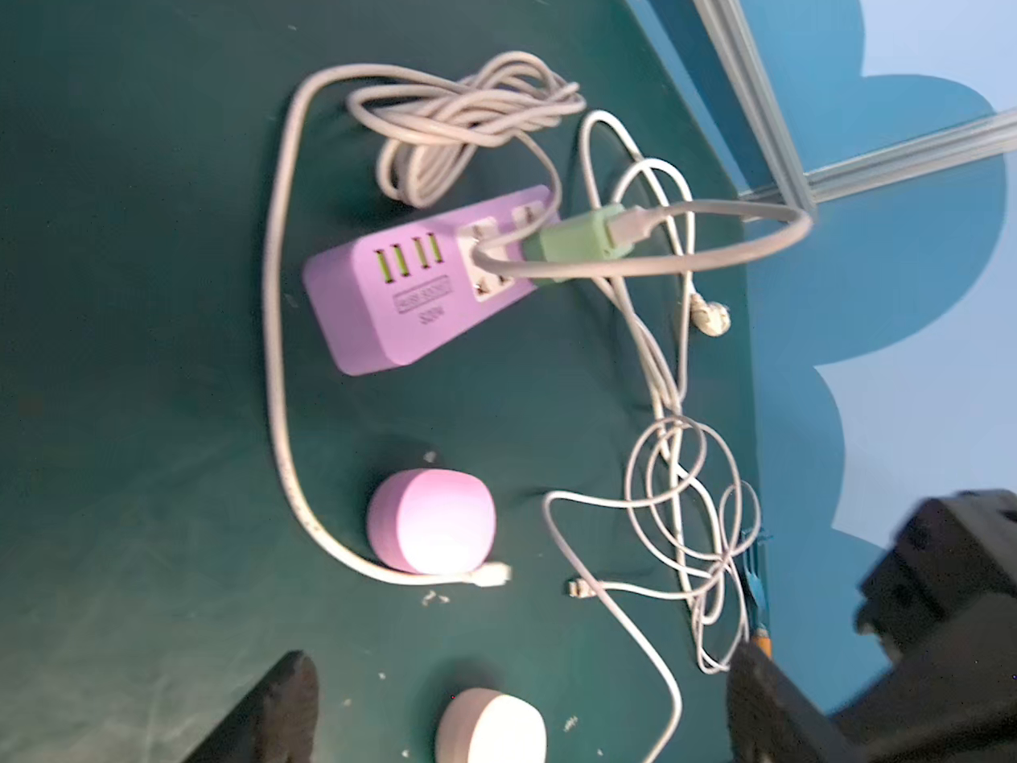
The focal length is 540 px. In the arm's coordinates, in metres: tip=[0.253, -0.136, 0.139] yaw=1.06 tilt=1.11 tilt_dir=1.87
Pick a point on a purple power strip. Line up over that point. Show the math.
Purple power strip: at (401, 292)
Spot straight below the gripper: (191, 587)
Gap right in the picture ≈ 0.049 m
Gap up in the picture ≈ 0.096 m
Picture right, in the arm's axes = (cos(yaw), sin(yaw)) = (cos(1.06), sin(1.06)) = (0.489, 0.872)
Picture up, in the arm's axes = (-sin(yaw), cos(yaw)) = (-0.872, 0.489)
Move = gap right × picture right + gap up × picture up = 0.049 × (0.489, 0.872) + 0.096 × (-0.872, 0.489) = (-0.060, 0.090) m
New position = tip + move = (0.253, -0.136) + (-0.060, 0.090) = (0.193, -0.046) m
Length of the move = √((-0.060)² + 0.090²) = 0.108 m
Lined up to begin with (within 0.02 m)? 0.108 ≥ 0.02, so no
